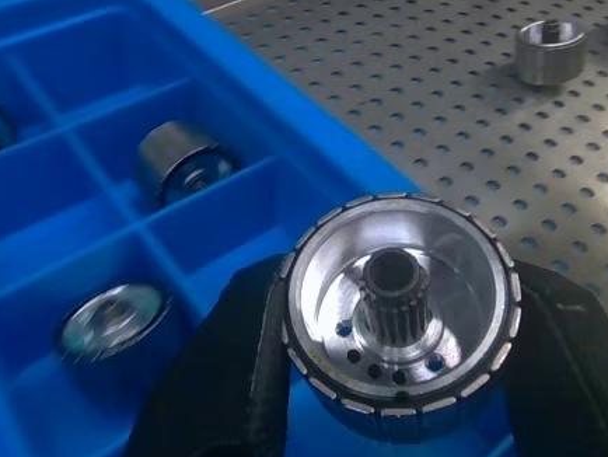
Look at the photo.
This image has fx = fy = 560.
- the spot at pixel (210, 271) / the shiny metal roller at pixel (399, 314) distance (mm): 124
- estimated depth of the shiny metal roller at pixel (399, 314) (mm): 78
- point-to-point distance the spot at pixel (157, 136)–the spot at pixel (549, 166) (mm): 176
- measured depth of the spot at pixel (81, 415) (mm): 163
